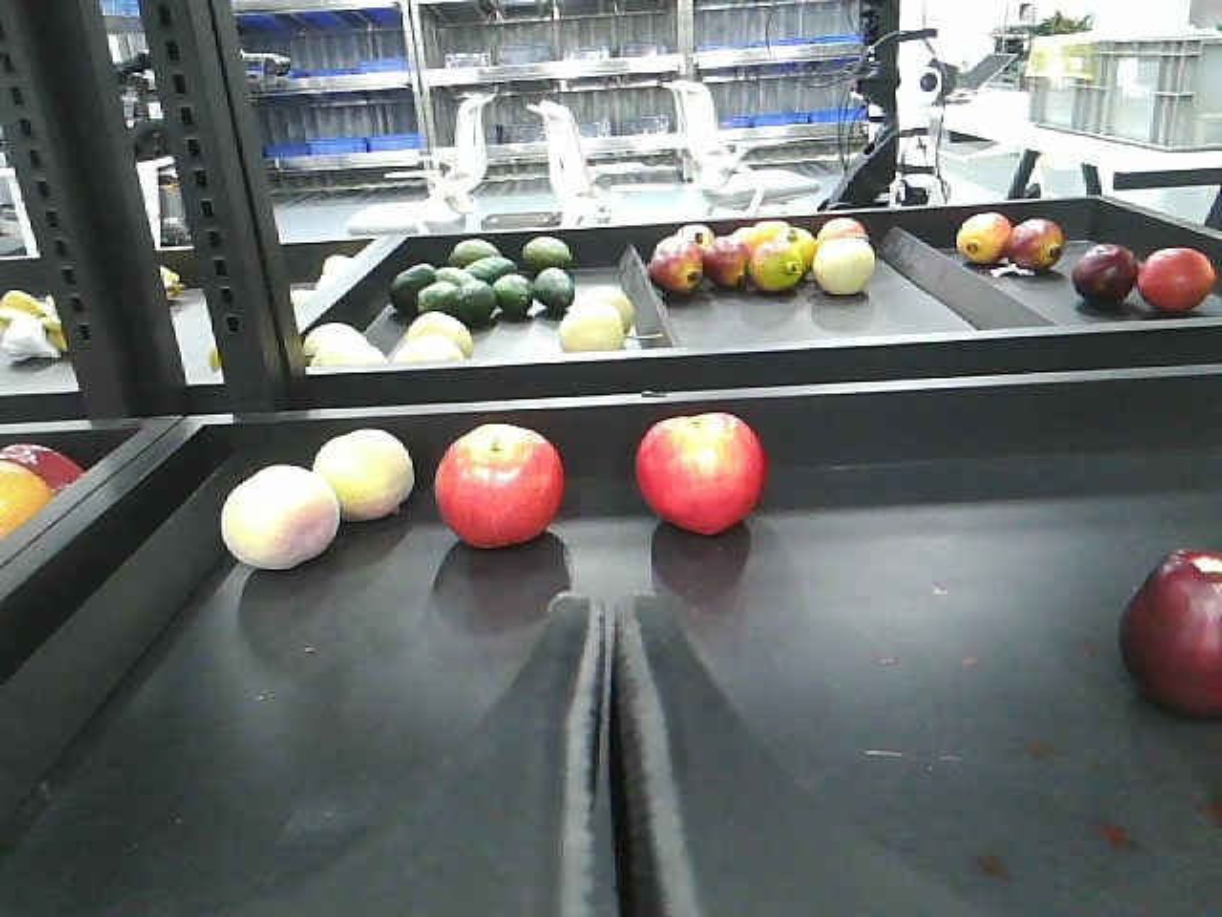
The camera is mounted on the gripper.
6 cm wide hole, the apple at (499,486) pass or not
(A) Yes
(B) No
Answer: B
